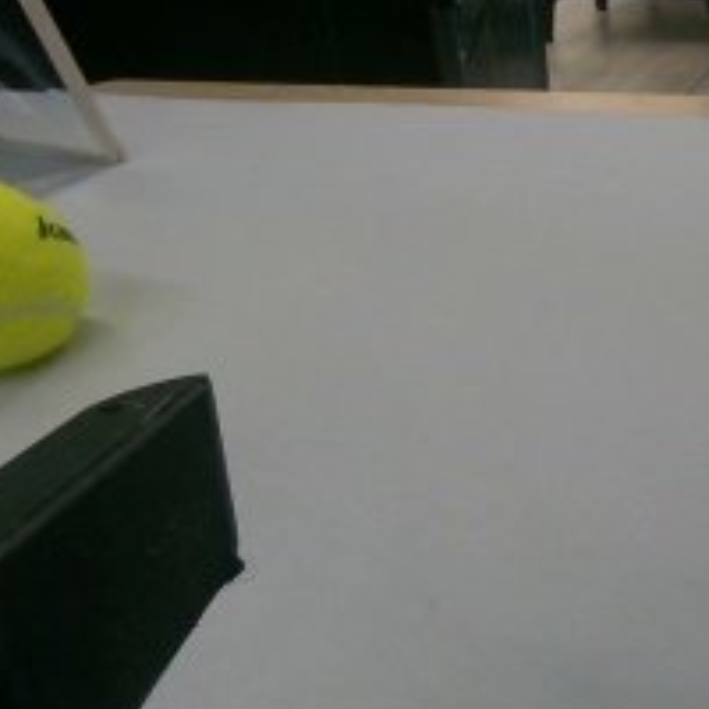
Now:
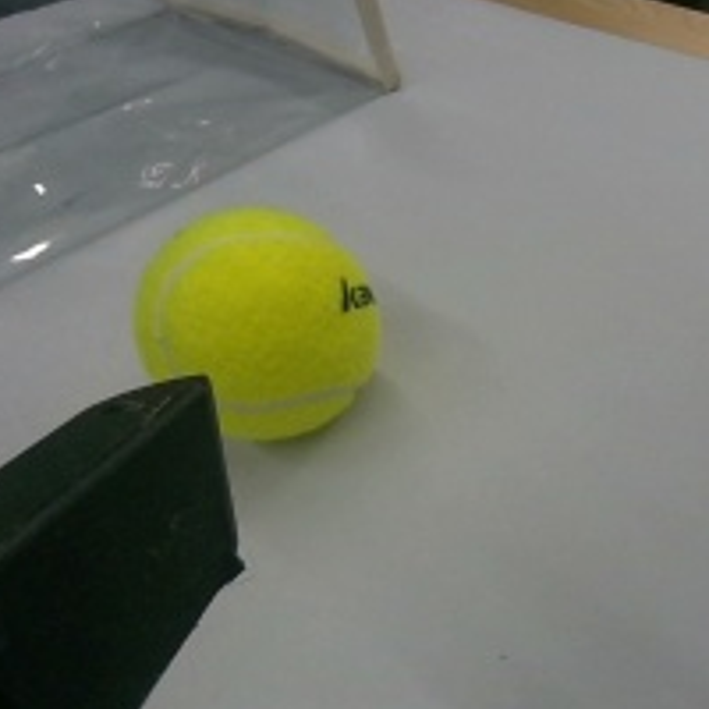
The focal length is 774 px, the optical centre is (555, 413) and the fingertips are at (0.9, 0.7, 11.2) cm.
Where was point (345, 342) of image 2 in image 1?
[47, 260]
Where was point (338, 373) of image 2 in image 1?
[45, 287]
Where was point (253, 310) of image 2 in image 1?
out of view
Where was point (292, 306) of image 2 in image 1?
out of view
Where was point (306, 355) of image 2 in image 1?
[9, 267]
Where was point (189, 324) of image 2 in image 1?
out of view
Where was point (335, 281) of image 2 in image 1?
[31, 216]
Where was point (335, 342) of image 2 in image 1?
[36, 259]
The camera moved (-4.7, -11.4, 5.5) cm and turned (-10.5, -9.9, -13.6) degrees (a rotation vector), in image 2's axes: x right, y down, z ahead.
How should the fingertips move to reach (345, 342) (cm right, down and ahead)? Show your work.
Match in image 1: (47, 260)
Lens distortion: small
Corrected for the turn = (47, 260) rotated by (10.5, 9.9, 13.6) degrees = (257, 27)
Shift in y = 27 − 342 = -315 px
Pixels from centre = 27 − 413 = -386 px
Depth = (focal length × move down − pixels from centre × move ahead) / shift = (774 × (-11.4) − (-386) × 5.5) / (-315) = (-8823.6 − (-2123)) / (-315) = -6700.6 / (-315) = 21.3 cm
Right of the camera = (x − centre x) × depth / focal length = (345 − 555) × 21.3 / 774 = -5.8 cm
Down from the camera = (y − centre y) × depth / focal length = (342 − 413) × 21.3 / 774 = -2.0 cm
From the fingertips = (right, down, depth) − fingertips = (-5.8, -2.0, 21.3) − (0.9, 0.7, 11.2) = (-6.7, -2.7, 10.1) cm
Is that point where the fingertips would close? no
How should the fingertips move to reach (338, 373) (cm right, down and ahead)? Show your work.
Match in image 1: (45, 287)
Lens distortion: small
Corrected for the turn = (45, 287) rotated by (10.5, 9.9, 13.6) degrees = (252, 55)
Shift in y = 55 − 373 = -318 px
Pixels from centre = 55 − 413 = -358 px
Depth = (focal length × move down − pixels from centre × move ahead) / shift = (774 × (-11.4) − (-358) × 5.5) / (-318) = (-8823.6 − (-1969)) / (-318) = -6854.6 / (-318) = 21.6 cm
Right of the camera = (x − centre x) × depth / focal length = (338 − 555) × 21.6 / 774 = -6.1 cm
Down from the camera = (y − centre y) × depth / focal length = (373 − 413) × 21.6 / 774 = -1.1 cm
From the fingertips = (right, down, depth) − fingertips = (-6.1, -1.1, 21.6) − (0.9, 0.7, 11.2) = (-7.0, -1.8, 10.4) cm
Is that point where the fingertips would close? no
